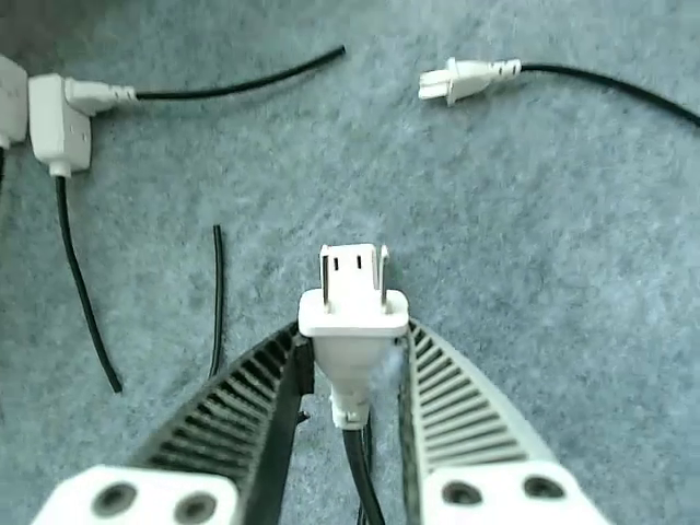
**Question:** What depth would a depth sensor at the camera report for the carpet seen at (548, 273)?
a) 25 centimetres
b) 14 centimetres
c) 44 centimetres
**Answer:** a

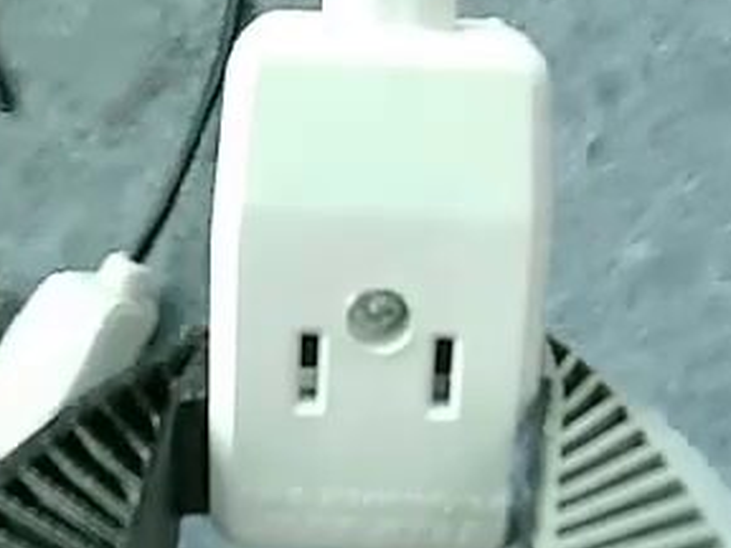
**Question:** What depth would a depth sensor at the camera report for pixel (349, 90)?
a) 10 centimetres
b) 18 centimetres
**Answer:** a

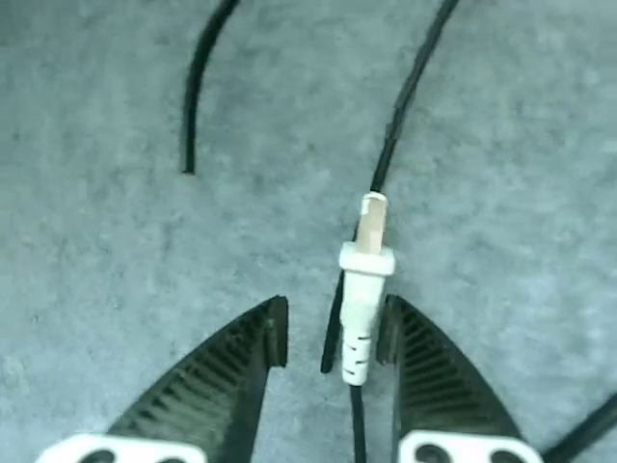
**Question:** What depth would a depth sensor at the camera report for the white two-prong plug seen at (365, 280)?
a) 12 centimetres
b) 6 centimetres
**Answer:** a

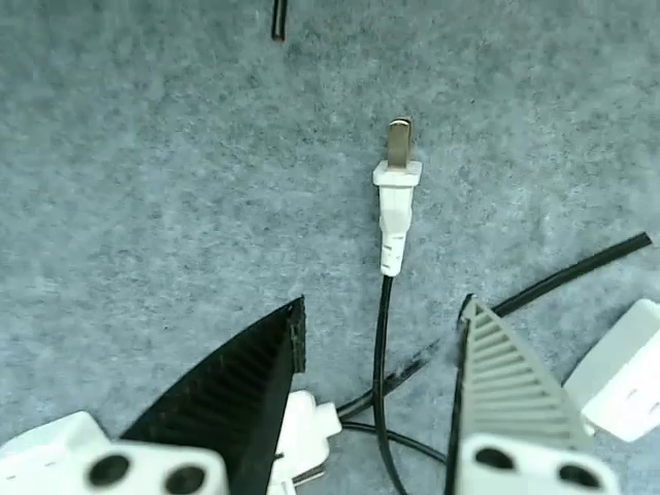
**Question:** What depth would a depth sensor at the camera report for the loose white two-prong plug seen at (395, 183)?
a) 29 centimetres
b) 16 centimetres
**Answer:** b

